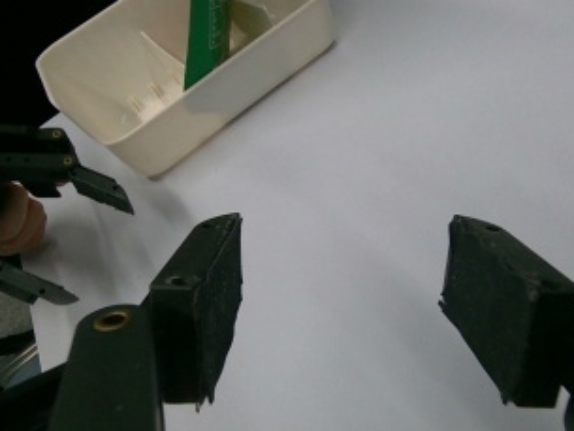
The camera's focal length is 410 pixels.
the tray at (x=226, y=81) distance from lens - 32.2 cm
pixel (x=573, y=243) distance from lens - 18.1 cm
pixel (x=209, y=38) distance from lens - 29.7 cm
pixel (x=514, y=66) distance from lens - 26.2 cm
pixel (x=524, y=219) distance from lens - 19.7 cm
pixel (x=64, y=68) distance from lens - 37.7 cm
